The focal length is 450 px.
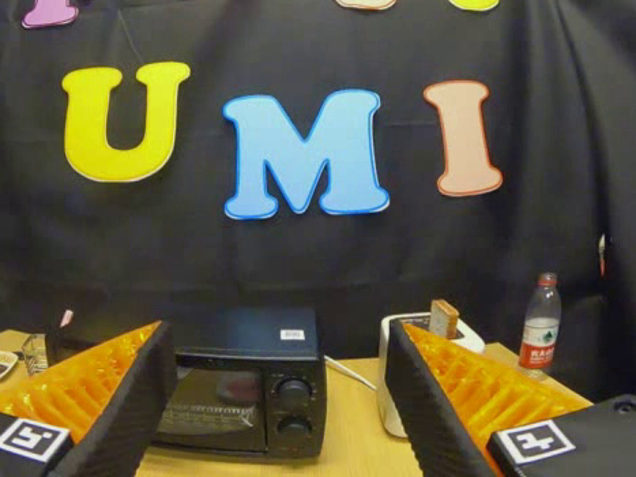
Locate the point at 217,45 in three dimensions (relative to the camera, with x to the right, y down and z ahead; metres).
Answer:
(-0.239, -0.516, 0.943)

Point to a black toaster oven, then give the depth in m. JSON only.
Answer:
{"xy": [241, 385], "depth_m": 0.473}

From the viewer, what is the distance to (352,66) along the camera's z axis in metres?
0.964

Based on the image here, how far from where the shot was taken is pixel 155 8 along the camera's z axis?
92.9cm

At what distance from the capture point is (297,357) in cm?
46.5

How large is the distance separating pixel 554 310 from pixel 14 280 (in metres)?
1.140

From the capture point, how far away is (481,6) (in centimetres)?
97.7

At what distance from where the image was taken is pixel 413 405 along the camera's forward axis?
0.125m

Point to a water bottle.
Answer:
(539, 320)

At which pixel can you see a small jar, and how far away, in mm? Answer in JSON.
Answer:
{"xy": [36, 353], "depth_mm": 616}

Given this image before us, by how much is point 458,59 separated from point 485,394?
42.07 inches

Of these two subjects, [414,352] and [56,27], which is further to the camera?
[56,27]

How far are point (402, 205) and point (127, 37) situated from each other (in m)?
0.817

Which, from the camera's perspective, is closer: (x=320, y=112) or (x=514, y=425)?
(x=514, y=425)

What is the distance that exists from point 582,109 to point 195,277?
999 millimetres

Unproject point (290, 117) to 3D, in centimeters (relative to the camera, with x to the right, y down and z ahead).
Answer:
(-6.0, -30.5, 95.6)

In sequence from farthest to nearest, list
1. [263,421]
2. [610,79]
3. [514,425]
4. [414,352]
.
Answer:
[610,79], [263,421], [414,352], [514,425]

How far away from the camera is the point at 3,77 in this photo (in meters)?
0.898

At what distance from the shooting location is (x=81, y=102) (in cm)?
92.2

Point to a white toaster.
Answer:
(388, 412)

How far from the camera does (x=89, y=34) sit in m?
0.919
